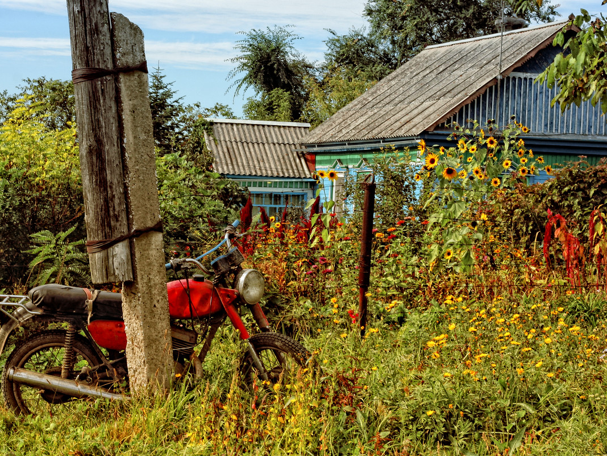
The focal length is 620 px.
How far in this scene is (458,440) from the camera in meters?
3.25

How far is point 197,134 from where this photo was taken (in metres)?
11.5

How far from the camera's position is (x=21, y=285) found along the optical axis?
19.2ft

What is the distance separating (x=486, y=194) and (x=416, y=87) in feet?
25.9

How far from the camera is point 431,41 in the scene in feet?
98.2

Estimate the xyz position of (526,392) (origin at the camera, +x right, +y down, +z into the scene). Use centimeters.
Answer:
(130, 95, 360)

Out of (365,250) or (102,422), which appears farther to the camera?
(365,250)

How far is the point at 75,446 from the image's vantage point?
3.32 m

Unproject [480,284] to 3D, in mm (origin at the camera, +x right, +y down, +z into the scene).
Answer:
(1631, 518, 5703)

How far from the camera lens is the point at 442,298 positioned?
5.55m

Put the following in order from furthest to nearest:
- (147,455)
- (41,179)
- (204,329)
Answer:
(41,179) > (204,329) > (147,455)

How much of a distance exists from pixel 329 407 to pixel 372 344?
1.48 metres

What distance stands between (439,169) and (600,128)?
10.2m

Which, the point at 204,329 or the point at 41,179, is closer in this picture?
the point at 204,329

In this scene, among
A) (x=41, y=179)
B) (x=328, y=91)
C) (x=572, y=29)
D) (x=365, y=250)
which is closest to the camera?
(x=365, y=250)

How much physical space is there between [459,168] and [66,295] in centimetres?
427

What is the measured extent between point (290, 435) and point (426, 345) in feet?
5.24

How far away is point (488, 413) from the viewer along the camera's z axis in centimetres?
342

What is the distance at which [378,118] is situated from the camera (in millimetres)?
14598

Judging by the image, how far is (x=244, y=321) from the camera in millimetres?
5360

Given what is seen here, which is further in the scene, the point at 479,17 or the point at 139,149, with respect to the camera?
the point at 479,17

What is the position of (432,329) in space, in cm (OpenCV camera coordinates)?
(101, 79, 484)

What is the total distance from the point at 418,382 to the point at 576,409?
881mm
